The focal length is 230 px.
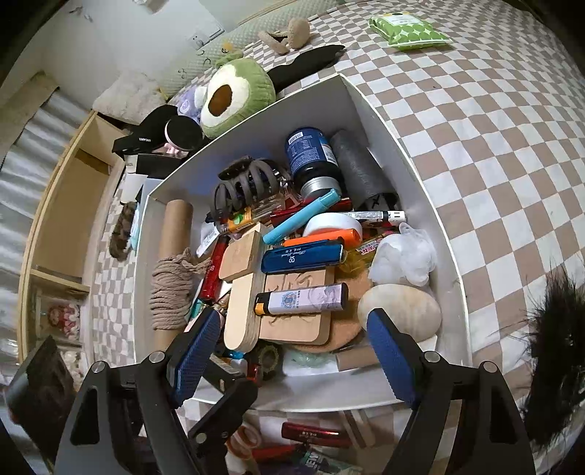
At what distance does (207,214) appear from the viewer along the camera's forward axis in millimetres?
309

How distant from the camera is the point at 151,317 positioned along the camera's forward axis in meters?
0.234

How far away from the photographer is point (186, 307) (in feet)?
0.778

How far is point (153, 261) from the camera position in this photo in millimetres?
262

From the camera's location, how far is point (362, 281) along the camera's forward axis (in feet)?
0.568

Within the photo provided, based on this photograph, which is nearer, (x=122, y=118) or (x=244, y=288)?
(x=244, y=288)

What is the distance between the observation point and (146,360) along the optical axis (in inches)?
2.61

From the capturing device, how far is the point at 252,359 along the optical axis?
187mm

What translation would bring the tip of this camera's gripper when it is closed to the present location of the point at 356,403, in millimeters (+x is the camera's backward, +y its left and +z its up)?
(35, -31, -42)

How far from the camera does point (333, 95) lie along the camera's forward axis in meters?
0.191

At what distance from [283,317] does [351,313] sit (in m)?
0.054

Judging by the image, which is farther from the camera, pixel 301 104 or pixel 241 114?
pixel 241 114

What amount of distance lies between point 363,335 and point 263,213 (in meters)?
0.151

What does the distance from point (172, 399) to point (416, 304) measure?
142 millimetres

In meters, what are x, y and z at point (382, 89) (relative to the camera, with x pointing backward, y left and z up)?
(-0.281, -0.144, 0.266)

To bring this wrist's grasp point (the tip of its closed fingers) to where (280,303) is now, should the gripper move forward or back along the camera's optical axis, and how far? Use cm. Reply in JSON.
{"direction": "forward", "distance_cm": 3.9}

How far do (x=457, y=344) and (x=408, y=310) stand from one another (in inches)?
1.61

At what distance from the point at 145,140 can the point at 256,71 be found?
0.360m

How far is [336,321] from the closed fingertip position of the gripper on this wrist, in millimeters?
52

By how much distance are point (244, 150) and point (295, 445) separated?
352 millimetres

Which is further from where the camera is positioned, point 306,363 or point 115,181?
point 115,181

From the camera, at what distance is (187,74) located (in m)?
0.689

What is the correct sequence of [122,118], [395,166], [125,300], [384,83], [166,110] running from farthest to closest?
[122,118] → [166,110] → [125,300] → [384,83] → [395,166]

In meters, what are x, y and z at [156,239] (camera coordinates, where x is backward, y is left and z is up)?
(-0.276, 0.195, 0.017)

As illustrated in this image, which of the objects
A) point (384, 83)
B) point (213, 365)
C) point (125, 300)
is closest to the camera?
point (213, 365)

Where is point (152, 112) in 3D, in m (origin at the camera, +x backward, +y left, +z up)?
(-0.440, 0.391, 0.381)

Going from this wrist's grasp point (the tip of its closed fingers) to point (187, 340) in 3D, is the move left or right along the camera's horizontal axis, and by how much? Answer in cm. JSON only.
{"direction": "left", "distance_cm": 4.7}
